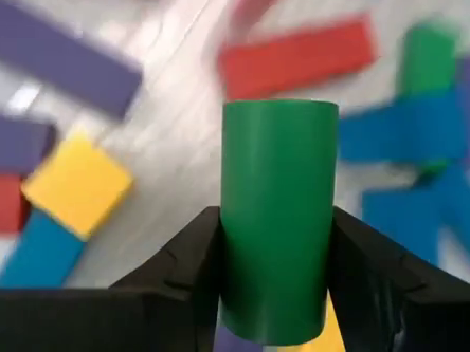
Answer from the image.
### If this image were split down the middle into two tiles, which tile would hold the yellow block located at x=76, y=187, left or right?
A: left
B: right
A: left

### After a horizontal flip of the picture, would the blue block located at x=43, y=257 sit further to the right or left than the red block located at x=284, y=62?
A: left
B: right
B: right

### Would nudging the yellow block located at x=76, y=187 leftward in the camera's view give it more room from the red block located at x=284, y=62?
A: no
B: yes
B: yes

